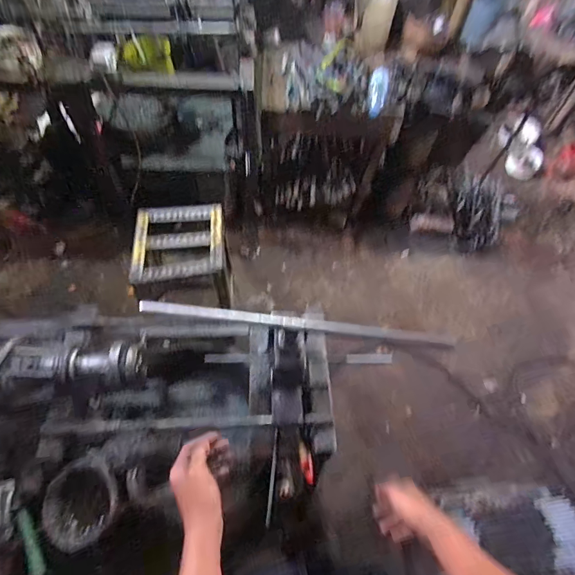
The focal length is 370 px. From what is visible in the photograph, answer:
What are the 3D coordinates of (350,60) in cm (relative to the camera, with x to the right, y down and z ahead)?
(24.4, -88.2, 142.5)

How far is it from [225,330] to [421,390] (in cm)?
96.4

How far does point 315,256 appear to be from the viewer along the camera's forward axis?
1699 millimetres

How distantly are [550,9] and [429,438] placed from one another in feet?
7.947

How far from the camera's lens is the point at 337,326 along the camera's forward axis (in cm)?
56.0

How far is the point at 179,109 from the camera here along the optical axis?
5.095 feet

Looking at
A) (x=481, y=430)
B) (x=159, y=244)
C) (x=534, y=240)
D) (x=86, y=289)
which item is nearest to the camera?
(x=159, y=244)

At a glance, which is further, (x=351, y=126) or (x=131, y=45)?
(x=131, y=45)

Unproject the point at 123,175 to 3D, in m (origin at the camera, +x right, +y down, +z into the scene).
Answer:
(-0.690, -0.471, 1.540)

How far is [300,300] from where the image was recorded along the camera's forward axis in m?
1.695

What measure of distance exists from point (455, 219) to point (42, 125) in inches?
78.40

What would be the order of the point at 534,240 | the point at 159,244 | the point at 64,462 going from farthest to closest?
1. the point at 534,240
2. the point at 159,244
3. the point at 64,462

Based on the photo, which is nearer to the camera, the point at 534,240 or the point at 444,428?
the point at 444,428

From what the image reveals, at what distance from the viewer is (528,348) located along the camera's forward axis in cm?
146.8

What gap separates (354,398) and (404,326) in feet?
1.210

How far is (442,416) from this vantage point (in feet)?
4.729

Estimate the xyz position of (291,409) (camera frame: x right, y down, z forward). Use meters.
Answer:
(0.008, 0.224, 0.675)

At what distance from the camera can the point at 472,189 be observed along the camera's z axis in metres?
1.699

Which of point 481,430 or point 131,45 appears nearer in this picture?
point 481,430

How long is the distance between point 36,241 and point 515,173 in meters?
2.511

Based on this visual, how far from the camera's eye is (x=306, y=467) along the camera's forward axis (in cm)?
68.9

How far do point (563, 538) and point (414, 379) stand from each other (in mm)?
634

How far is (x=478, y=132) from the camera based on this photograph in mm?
1426
